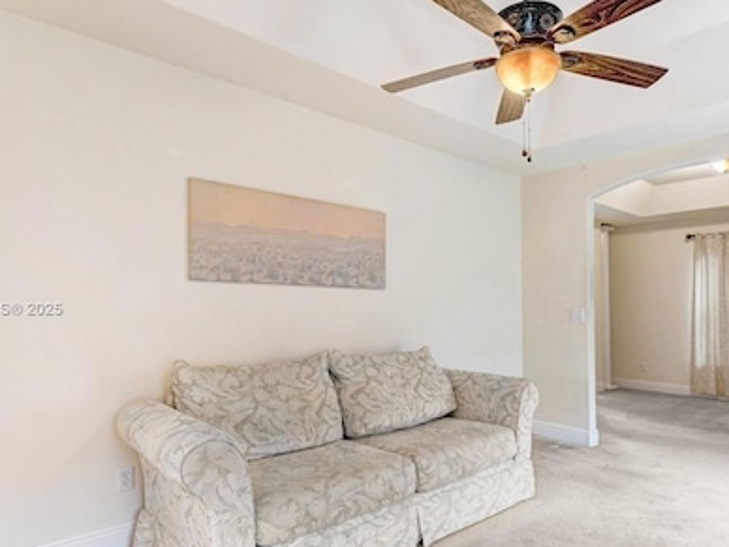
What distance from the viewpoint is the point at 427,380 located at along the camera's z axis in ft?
10.3

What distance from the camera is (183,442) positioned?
180 centimetres

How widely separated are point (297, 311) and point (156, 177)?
104 centimetres

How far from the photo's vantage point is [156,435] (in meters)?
1.97

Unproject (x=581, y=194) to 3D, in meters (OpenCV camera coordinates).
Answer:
(1.88, -0.67, 4.26)

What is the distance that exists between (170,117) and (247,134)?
0.41 m

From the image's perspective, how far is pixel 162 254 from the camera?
275 centimetres

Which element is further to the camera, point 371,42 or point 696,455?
point 696,455

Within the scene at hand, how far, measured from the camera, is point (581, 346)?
163 inches

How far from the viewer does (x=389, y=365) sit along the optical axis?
10.2ft

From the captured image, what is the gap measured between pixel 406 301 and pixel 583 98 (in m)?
1.91

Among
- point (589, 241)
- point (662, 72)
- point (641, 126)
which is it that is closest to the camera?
point (662, 72)

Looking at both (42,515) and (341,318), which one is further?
(341,318)

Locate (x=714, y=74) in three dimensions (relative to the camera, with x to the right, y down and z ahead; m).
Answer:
(2.09, -1.18, 2.91)

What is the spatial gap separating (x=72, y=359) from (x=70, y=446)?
1.29ft

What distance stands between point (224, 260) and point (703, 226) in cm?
627

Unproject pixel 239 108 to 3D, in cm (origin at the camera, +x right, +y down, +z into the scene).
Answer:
(-68, -91, 304)

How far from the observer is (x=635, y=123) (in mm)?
3322

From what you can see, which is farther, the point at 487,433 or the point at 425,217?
the point at 425,217

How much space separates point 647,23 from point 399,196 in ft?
6.07

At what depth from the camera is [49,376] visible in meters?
2.43

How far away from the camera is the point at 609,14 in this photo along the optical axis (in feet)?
5.98

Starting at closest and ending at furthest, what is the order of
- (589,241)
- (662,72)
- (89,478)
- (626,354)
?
(662,72), (89,478), (589,241), (626,354)
